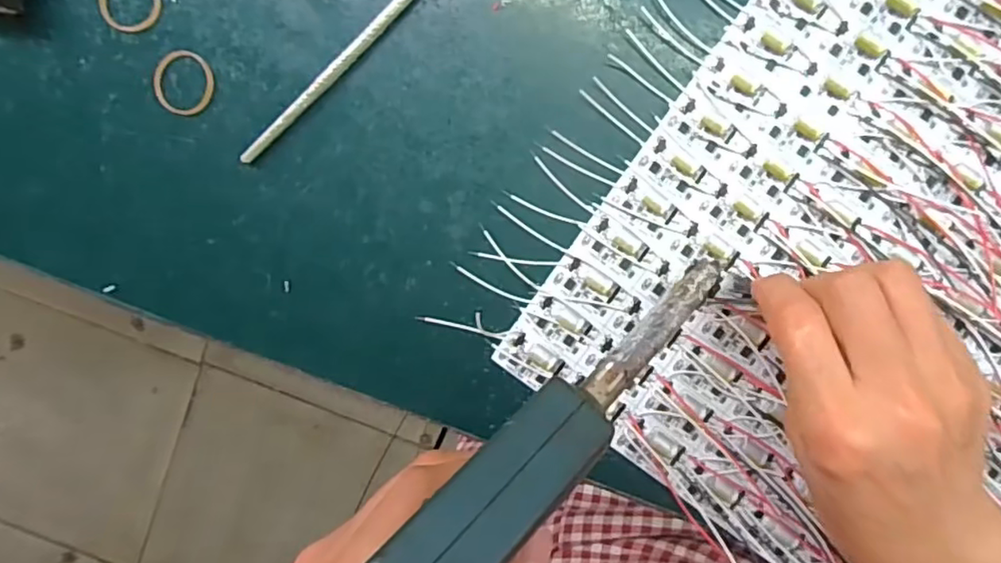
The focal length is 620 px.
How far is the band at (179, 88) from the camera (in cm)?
29.5
